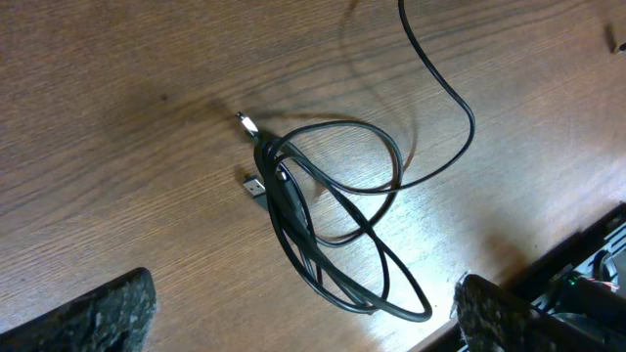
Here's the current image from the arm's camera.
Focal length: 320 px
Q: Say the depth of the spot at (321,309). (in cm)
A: I'd say 28.0 centimetres.
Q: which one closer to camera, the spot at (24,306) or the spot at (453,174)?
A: The nearer one is the spot at (24,306).
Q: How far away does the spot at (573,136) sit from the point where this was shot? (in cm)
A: Somewhere near 37.0 centimetres.
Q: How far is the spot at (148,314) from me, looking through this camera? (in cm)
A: Looks like 9.1 centimetres.
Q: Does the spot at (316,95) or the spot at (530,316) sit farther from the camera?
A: The spot at (316,95), I'd say.
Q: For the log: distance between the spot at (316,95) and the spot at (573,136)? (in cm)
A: About 34.0 centimetres apart.
